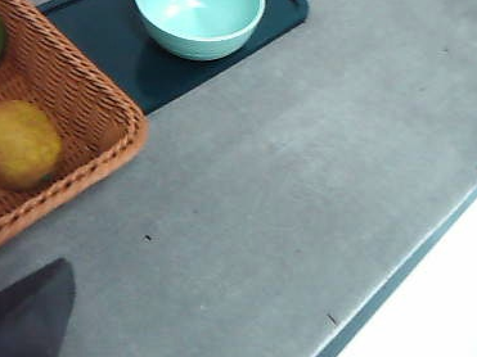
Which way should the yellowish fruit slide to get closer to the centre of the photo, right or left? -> Right.
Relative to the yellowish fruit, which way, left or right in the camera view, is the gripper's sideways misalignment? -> Right.
